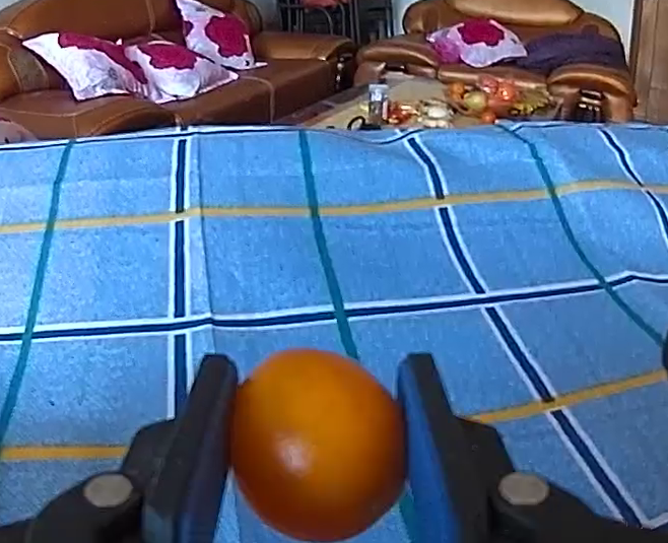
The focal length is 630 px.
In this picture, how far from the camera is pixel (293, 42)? 3347 mm.
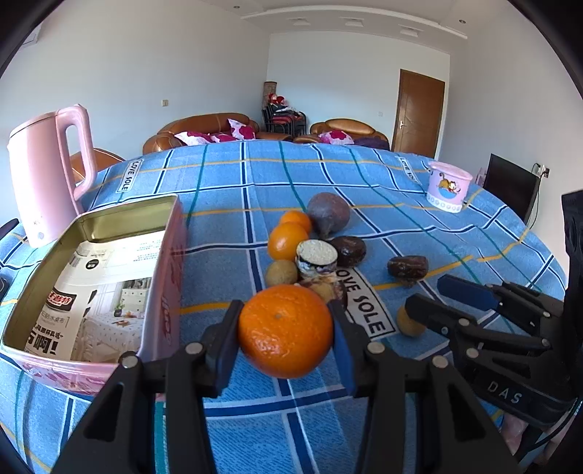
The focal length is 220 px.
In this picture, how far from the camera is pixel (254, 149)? 416 mm.
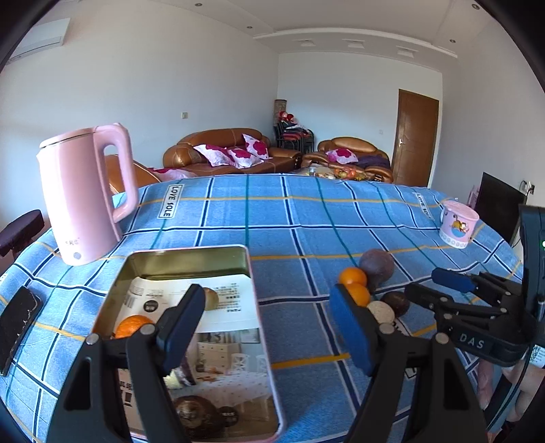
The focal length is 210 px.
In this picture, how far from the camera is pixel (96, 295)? 195 mm.
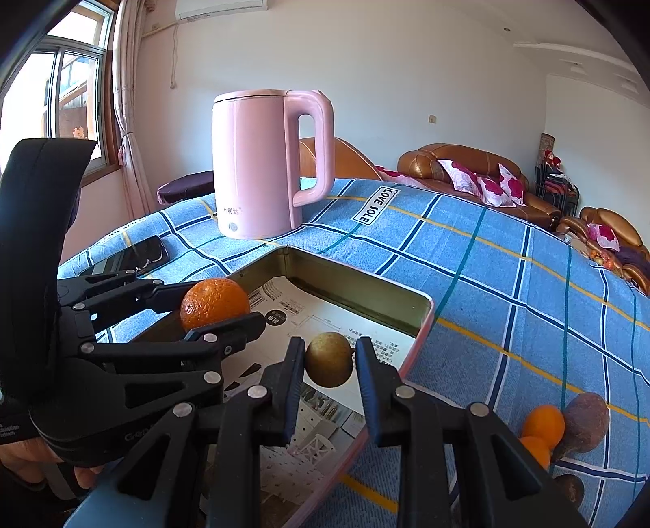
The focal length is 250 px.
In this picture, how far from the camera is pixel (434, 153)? 2086 mm.
